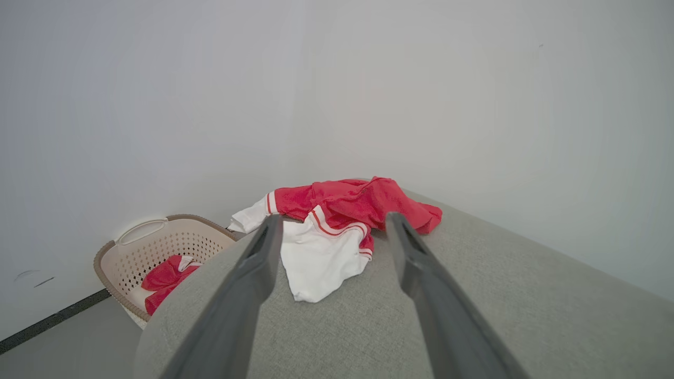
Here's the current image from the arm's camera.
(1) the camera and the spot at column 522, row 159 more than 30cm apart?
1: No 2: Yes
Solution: 2
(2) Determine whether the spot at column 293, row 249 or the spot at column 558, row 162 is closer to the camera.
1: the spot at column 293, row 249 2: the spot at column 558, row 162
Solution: 1
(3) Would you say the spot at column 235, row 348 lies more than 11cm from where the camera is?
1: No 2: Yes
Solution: 1
